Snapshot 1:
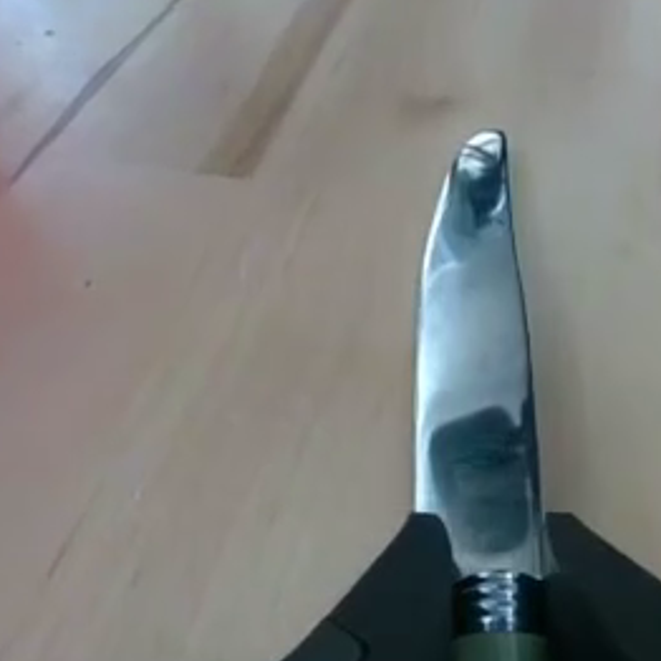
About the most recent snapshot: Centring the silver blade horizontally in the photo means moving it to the left.
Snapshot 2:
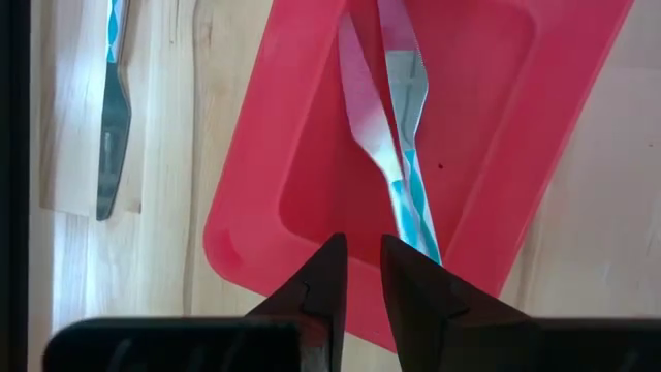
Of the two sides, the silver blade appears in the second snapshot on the left.
